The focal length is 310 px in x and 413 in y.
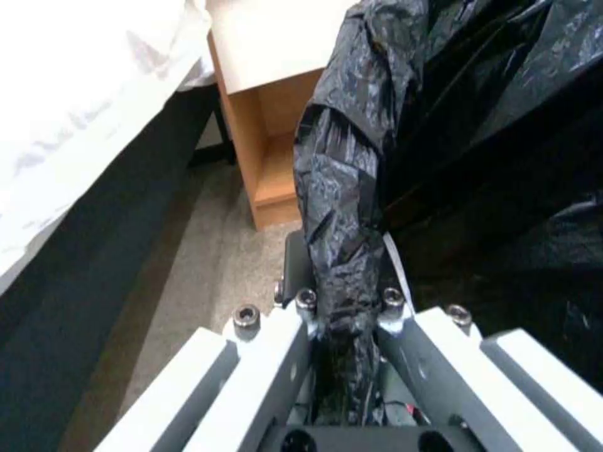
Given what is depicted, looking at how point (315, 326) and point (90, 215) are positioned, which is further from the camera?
point (90, 215)

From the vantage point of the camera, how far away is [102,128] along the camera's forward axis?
1.133ft

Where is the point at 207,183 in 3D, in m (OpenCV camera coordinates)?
(-0.314, -0.109, 1.041)

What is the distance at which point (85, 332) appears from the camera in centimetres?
35.8

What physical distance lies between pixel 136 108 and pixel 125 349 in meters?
0.43

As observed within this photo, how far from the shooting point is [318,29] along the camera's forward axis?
0.59 metres

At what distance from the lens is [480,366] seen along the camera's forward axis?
70mm

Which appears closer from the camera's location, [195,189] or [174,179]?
[174,179]

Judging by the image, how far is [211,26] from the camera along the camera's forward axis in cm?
59.6

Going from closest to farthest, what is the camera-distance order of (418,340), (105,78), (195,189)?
(418,340) < (105,78) < (195,189)

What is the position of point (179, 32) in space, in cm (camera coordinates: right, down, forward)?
(-19.2, -23.1, 48.3)

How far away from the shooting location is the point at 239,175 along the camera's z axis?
40.69 inches

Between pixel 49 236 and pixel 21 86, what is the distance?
0.12m

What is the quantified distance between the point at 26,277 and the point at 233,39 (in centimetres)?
46.5

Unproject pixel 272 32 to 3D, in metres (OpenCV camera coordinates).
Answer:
(-0.054, -0.285, 0.599)

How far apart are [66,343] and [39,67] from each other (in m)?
0.21

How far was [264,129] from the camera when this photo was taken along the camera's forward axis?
97.6 cm

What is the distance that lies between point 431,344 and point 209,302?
65.8 cm

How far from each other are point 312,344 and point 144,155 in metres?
0.51

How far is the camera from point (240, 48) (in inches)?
24.19

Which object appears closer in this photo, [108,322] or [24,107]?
[24,107]

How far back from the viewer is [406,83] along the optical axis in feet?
0.35

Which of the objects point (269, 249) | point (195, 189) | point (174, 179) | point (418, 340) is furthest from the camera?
point (195, 189)
